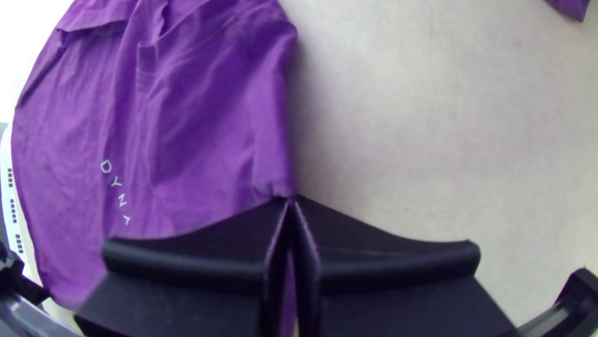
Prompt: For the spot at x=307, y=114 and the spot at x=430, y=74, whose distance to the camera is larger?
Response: The spot at x=307, y=114

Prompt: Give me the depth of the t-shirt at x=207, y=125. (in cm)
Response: 13.8 centimeters

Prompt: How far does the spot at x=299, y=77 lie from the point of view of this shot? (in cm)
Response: 13.8 centimeters

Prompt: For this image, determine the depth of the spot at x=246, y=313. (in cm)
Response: 3.6 centimeters

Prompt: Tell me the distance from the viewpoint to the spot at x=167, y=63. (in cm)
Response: 13.6 centimeters

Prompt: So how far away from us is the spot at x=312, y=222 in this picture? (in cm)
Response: 7.1 centimeters

